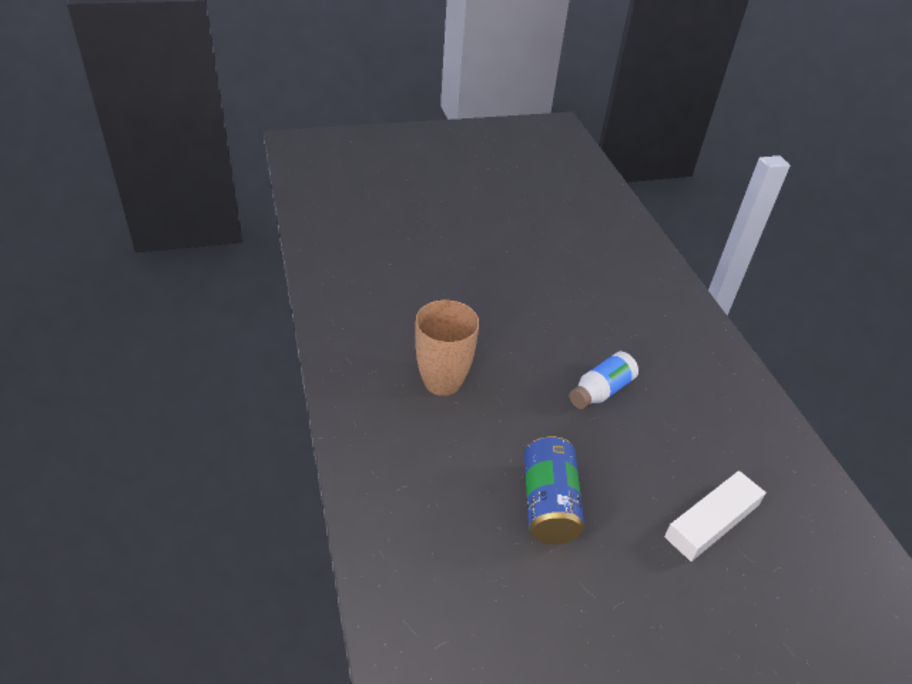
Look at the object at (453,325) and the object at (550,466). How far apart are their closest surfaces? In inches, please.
about 5.6 inches
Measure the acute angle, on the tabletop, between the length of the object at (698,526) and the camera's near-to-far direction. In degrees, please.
about 48 deg
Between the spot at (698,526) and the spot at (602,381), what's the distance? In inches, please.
about 9.6 inches
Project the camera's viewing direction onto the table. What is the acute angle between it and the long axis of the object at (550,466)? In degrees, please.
about 3 deg
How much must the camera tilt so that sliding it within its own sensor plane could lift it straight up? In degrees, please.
about 43 deg
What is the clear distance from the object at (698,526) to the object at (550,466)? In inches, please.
about 4.3 inches
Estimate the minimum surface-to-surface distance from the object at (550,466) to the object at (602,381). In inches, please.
about 3.8 inches
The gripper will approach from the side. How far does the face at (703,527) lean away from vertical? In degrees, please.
about 90 deg
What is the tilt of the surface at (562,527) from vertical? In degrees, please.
about 0 deg
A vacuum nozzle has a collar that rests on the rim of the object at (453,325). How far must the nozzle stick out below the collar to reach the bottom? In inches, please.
about 4.5 inches
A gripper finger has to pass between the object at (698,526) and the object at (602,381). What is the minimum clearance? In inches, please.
about 7.7 inches
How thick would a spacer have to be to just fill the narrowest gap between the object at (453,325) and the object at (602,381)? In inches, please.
about 5.8 inches
